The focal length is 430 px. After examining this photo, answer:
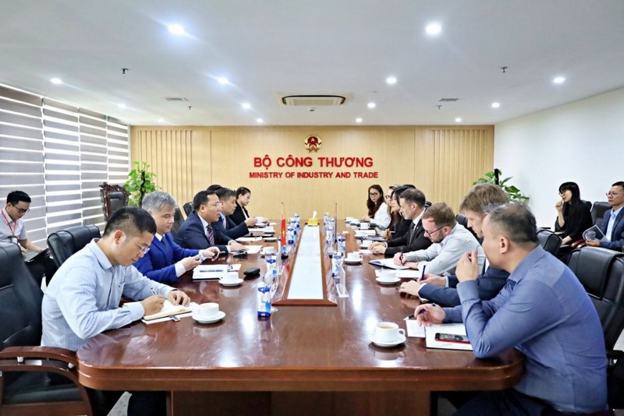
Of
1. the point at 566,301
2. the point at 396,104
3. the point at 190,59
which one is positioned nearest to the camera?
the point at 566,301

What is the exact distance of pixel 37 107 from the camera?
23.5 feet

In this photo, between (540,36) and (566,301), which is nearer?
(566,301)

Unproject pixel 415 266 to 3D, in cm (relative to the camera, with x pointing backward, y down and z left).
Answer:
(-297, 40, -72)

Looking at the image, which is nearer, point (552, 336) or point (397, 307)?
point (552, 336)

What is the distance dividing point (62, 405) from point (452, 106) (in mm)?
7710

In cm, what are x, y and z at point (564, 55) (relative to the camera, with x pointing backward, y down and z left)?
(-473, -168, -278)

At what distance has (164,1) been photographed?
10.8 feet

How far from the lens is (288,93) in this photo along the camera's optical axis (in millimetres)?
6684

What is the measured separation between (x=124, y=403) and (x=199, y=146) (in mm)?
8803

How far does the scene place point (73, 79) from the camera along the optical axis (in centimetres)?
586

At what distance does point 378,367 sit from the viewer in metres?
1.42

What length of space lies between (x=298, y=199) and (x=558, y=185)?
5837 millimetres

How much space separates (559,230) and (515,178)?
358cm

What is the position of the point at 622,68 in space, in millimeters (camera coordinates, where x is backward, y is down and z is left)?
(-5258, -1703, -3793)

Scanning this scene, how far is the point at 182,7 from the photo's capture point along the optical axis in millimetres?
3400

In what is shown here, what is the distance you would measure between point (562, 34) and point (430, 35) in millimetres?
1244

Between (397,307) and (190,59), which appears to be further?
(190,59)

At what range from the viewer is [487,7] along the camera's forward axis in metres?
3.39

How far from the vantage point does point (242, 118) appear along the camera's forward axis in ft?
31.1

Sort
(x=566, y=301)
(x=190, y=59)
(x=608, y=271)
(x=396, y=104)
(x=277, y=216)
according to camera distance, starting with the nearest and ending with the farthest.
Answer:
(x=566, y=301) < (x=608, y=271) < (x=190, y=59) < (x=396, y=104) < (x=277, y=216)

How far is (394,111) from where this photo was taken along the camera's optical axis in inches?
337

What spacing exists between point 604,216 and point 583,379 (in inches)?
211
